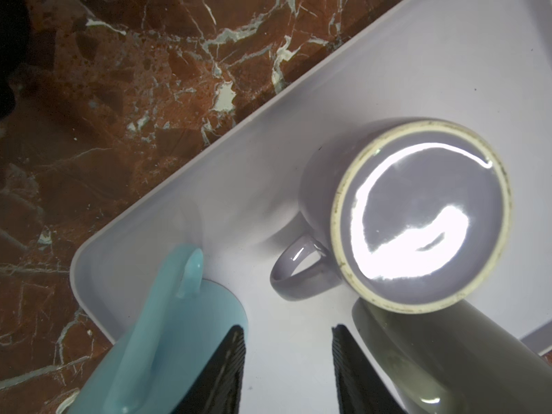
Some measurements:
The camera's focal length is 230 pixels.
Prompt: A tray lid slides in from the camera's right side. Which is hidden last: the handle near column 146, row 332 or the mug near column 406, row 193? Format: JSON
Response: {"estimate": "the handle"}

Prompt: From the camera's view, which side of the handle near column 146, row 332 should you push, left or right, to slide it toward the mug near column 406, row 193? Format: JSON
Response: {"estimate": "left"}

